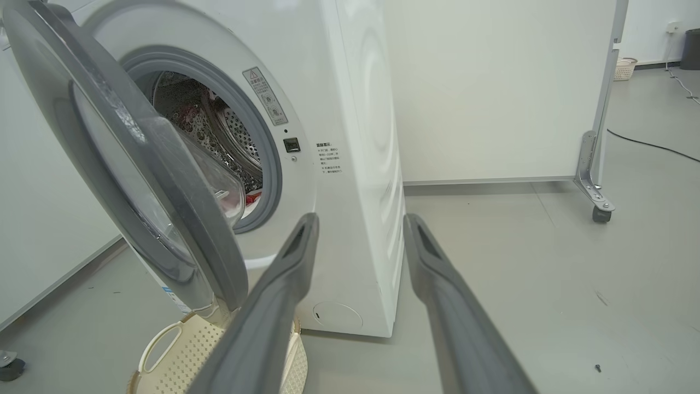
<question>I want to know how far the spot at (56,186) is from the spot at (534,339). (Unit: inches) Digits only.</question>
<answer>61.3</answer>
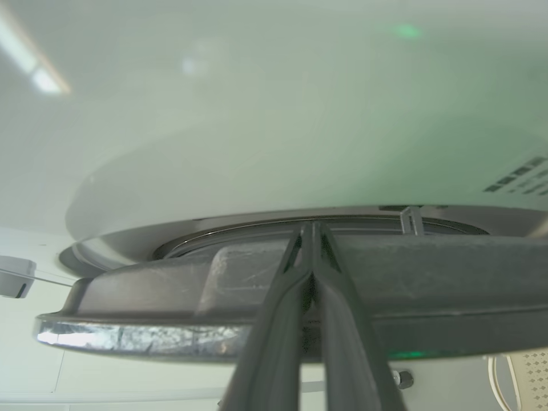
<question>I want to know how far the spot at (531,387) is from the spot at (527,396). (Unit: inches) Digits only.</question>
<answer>0.6</answer>
